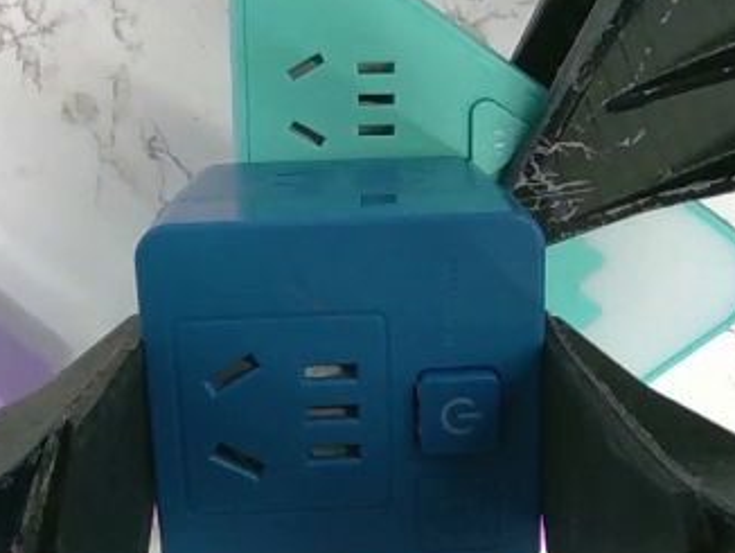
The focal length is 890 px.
- the spot at (104, 375)-the spot at (731, 366) closer to camera: the spot at (104, 375)
- the spot at (305, 502) distance from lens: 0.13 m
- the spot at (614, 432)–the spot at (37, 141) distance: 0.27 m
- the spot at (672, 50) distance from viewpoint: 0.16 m
